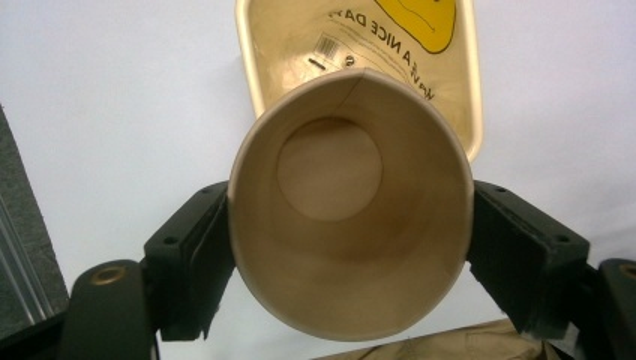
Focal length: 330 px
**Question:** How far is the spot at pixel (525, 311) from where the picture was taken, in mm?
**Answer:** Approximately 71 millimeters.

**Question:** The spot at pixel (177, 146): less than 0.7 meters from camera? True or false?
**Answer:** true

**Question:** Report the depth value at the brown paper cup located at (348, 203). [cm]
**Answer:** Estimated at 16.5 centimeters.

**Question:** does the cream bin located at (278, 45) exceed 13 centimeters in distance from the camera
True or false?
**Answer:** true

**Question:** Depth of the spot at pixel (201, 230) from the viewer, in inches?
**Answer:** Roughly 2.8 inches from the viewpoint.

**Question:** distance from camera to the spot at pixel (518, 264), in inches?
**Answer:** 2.9 inches, roughly.

